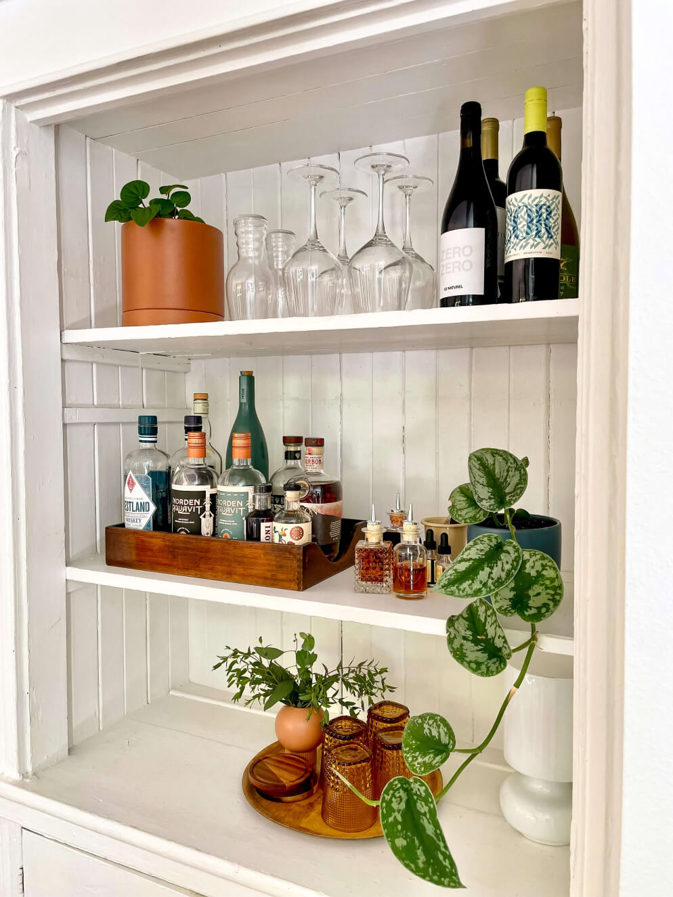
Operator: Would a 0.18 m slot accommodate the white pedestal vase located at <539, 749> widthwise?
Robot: yes
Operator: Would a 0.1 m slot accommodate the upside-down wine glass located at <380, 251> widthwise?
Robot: yes
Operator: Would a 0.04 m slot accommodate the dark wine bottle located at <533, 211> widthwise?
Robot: no
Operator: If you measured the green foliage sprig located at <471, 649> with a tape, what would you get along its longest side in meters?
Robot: roughly 0.53 m
